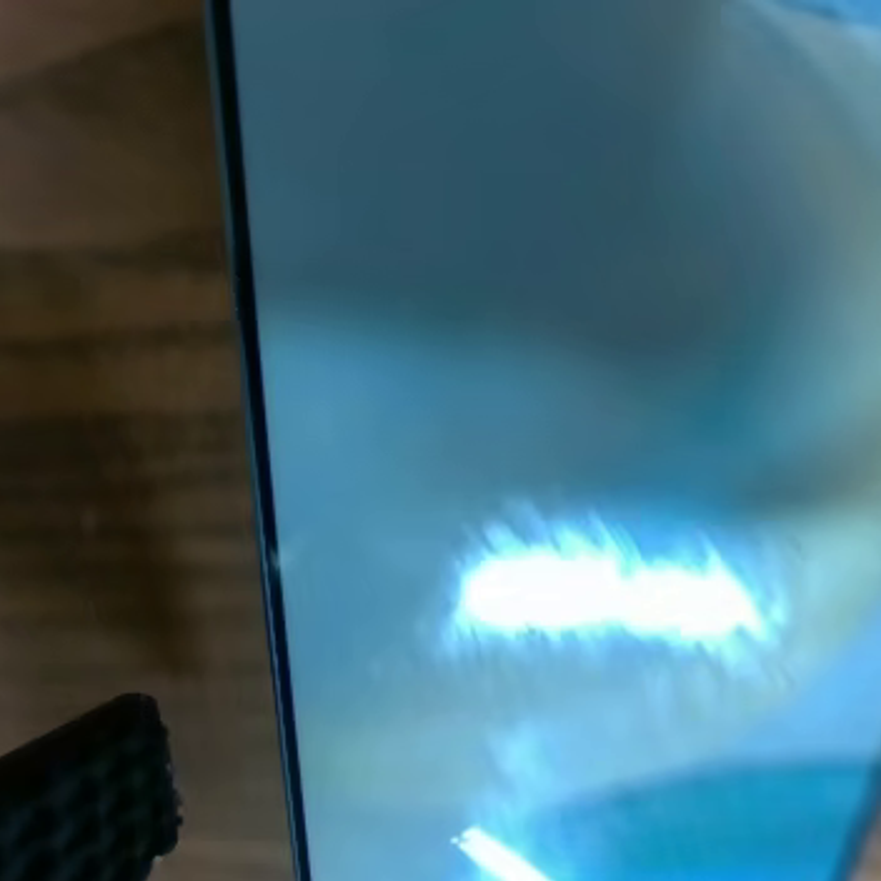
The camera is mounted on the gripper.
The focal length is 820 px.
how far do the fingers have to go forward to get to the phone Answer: 0.6 centimetres
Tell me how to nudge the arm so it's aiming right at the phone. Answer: Right: 1.0 centimetres, up: 5.7 centimetres
